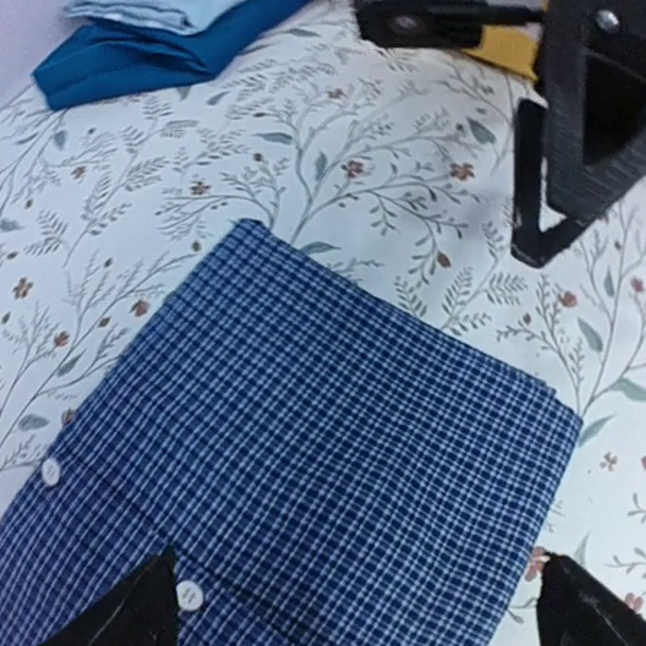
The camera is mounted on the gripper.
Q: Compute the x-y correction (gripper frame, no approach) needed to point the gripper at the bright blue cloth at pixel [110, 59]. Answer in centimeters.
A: 21.5cm to the left / 15.5cm up
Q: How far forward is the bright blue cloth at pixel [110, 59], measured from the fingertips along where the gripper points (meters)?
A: 0.352m
